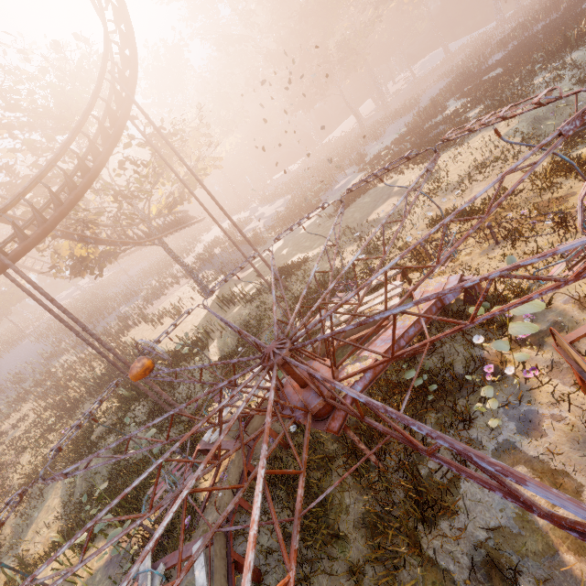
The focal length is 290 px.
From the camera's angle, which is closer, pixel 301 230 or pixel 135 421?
pixel 135 421

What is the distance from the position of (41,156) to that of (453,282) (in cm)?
2992

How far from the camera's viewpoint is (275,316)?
547 centimetres

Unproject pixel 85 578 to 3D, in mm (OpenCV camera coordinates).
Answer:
(-6348, 8731, 8969)

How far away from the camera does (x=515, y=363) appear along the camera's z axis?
558 cm

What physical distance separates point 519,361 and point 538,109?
14.2m

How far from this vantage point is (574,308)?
18.7 ft

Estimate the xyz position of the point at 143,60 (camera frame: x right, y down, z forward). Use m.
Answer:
(-23.17, -35.92, 45.34)

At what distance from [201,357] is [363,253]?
32.2ft

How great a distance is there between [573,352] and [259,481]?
14.8 ft

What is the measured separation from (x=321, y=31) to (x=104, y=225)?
45095 millimetres

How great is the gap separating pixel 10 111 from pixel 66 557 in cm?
2158

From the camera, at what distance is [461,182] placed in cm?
1245

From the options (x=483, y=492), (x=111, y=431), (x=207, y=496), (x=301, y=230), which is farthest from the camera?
(x=301, y=230)

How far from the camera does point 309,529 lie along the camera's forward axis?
5.72 meters

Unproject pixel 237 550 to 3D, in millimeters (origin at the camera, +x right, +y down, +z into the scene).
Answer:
(-1208, 5622, 6391)

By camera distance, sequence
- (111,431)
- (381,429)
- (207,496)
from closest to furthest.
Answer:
(381,429) < (207,496) < (111,431)

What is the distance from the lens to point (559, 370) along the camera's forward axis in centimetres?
503

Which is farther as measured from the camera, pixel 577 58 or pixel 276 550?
pixel 577 58

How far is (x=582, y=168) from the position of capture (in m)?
8.41

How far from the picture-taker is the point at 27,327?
53000mm

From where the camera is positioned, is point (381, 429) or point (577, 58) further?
point (577, 58)

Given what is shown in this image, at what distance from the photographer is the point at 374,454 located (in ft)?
18.3
